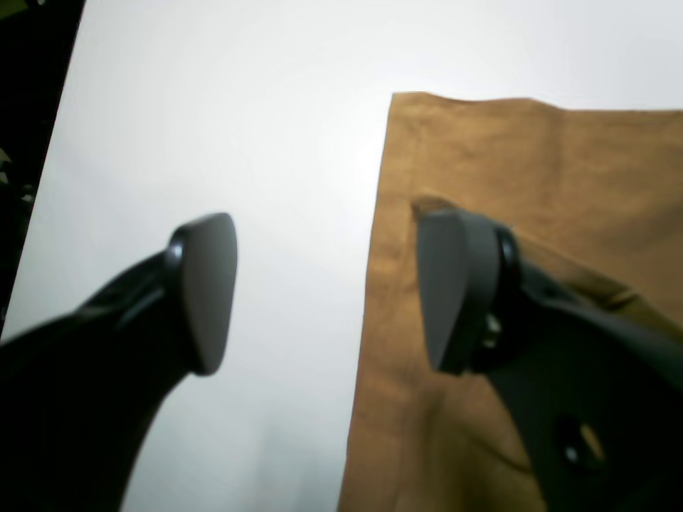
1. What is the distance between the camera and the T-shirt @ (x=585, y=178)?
About 8.0 inches.
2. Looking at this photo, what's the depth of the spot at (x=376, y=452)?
About 7.8 inches.
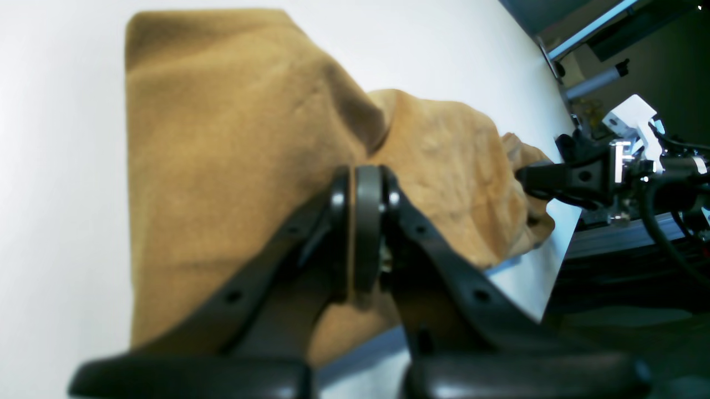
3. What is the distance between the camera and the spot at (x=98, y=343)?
About 4.0 inches.
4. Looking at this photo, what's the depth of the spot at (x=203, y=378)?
About 1.5 inches.
